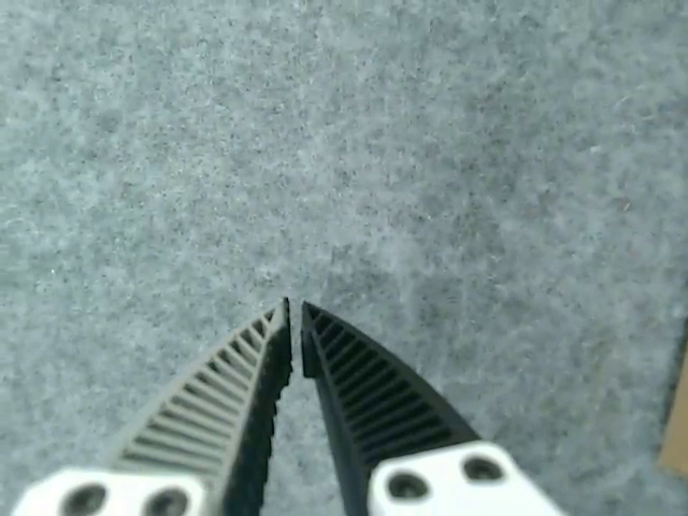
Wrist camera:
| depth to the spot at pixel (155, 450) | 8 cm. |
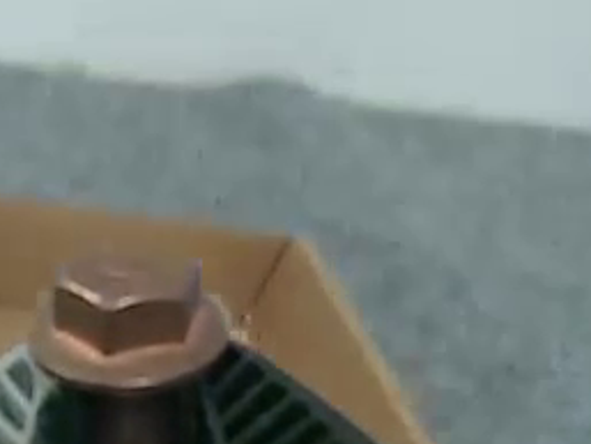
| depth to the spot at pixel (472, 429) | 44 cm. |
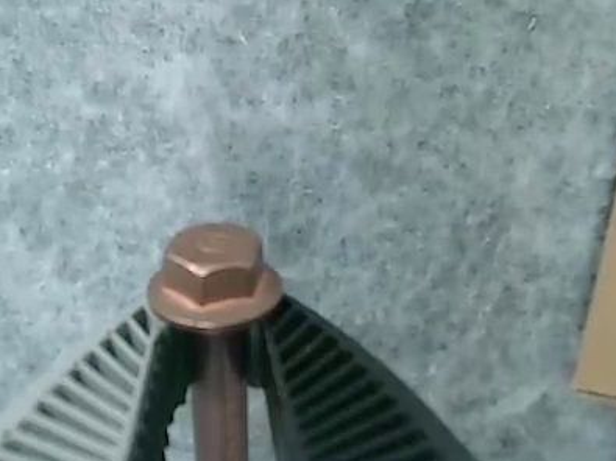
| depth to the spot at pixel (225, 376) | 12 cm. |
